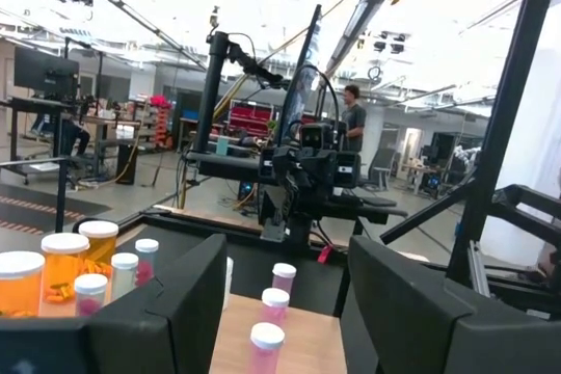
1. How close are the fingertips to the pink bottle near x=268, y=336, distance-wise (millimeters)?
roughly 223 millimeters
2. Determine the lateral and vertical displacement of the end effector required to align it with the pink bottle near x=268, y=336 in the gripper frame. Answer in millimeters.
left by 2 millimeters / down by 171 millimeters
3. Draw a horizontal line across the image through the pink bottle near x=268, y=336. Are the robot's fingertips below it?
no
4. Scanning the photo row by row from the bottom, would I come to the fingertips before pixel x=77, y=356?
no
